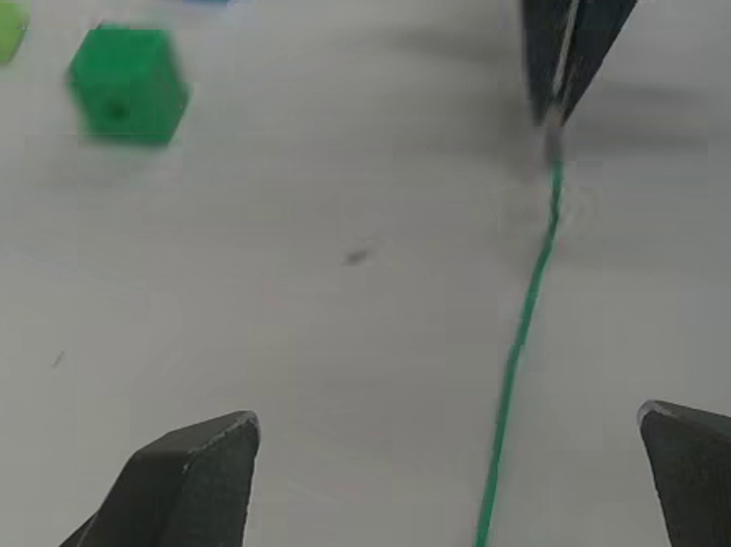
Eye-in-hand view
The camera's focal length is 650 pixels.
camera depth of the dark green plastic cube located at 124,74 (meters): 0.218
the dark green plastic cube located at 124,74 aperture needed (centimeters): 4.3
